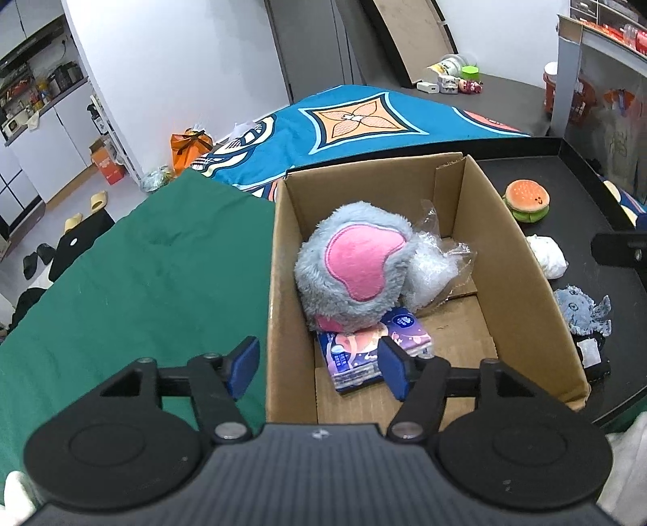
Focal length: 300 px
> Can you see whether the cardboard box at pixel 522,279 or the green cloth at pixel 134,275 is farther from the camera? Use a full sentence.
Seen from the camera, of the cardboard box at pixel 522,279 and the green cloth at pixel 134,275 the further one is the green cloth.
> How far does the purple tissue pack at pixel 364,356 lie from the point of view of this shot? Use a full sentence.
From the viewpoint of this photo, the purple tissue pack at pixel 364,356 is 18 centimeters away.
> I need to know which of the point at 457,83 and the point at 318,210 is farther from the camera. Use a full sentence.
Of the point at 457,83 and the point at 318,210, the more distant from the viewpoint is the point at 457,83.
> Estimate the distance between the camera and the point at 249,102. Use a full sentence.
In this image, the depth of the point at 249,102 is roughly 135 centimeters.
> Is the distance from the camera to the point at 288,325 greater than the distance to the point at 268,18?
no
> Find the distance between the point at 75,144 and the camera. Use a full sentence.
The z-distance from the camera to the point at 75,144 is 157 centimeters.
